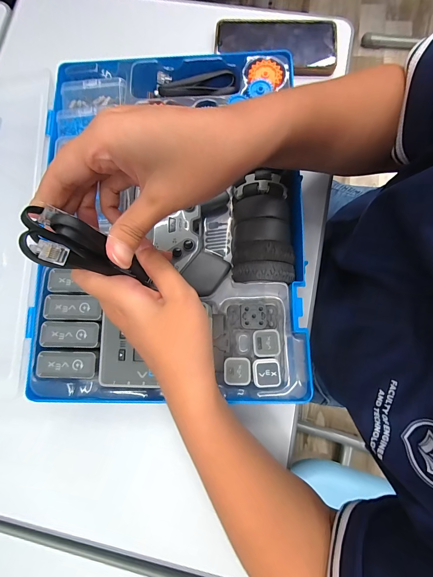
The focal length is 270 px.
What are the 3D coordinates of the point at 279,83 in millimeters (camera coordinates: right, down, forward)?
(66, -216, 287)

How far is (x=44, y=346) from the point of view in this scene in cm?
25.2

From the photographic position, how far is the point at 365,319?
24.6 centimetres

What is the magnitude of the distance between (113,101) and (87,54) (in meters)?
0.232

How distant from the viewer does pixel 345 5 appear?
1.035 m

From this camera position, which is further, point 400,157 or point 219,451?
point 400,157

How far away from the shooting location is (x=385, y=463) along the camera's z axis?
0.664ft

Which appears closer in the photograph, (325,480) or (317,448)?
(325,480)

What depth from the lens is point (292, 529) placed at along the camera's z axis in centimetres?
20.9

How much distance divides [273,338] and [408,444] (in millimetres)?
123

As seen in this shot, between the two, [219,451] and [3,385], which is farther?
[3,385]

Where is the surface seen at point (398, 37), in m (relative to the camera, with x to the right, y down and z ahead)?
(0.654, -0.906, 0.982)

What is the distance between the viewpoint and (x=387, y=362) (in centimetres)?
21.8

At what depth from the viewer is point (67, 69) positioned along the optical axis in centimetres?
29.9

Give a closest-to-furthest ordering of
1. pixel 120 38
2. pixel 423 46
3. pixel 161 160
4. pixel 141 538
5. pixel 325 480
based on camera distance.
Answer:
1. pixel 161 160
2. pixel 423 46
3. pixel 141 538
4. pixel 120 38
5. pixel 325 480

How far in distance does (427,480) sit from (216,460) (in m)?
0.141

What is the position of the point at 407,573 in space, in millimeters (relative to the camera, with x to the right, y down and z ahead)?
(123, 183, 175)

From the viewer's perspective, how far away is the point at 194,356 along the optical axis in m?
0.186

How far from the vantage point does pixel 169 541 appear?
0.965 feet

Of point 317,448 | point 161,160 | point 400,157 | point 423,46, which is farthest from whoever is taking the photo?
point 317,448

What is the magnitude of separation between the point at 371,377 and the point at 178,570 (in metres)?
0.277

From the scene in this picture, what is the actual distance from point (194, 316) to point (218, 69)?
28.3cm

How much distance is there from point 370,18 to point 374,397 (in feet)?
4.709
